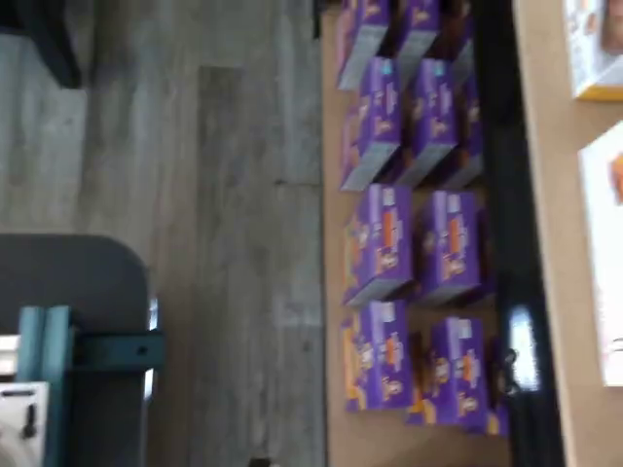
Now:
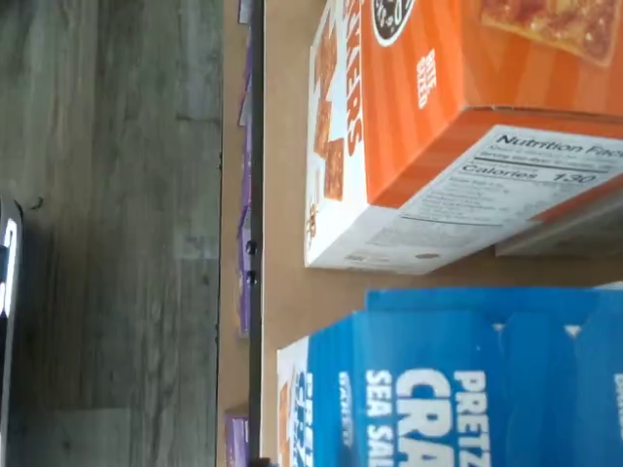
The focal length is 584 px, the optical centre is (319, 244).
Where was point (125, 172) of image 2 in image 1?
[227, 238]
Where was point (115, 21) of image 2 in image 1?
[215, 91]
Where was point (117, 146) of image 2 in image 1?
[219, 212]
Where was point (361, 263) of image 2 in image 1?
out of view
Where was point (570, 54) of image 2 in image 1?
out of view
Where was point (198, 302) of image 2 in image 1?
[300, 370]
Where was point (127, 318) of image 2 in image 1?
[231, 388]
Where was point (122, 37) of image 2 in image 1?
[222, 106]
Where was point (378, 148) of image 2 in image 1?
out of view
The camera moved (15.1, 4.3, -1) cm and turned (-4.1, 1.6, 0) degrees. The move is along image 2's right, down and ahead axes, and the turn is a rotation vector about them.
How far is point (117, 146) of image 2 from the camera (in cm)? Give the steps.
In image 1: (219, 212)
Lens distortion: small
With the camera's turn undone = (219, 212) rotated by (4.1, -1.6, 0) degrees = (201, 170)
Disparity in x = 201 − 117 = 84 px
Pixels from centre = 201 − 319 = -118 px
Depth = (focal length × move right − pixels from centre × move ahead) ÷ disparity = (584 × 15.1 − (-118) × (-1)) ÷ 84 = (8818.4 − 118) ÷ 84 = 8700.4 ÷ 84 = 103.6 cm
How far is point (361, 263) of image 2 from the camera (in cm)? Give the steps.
In image 1: out of view, so can't triangulate
Estimated depth ≈ 30.7 cm
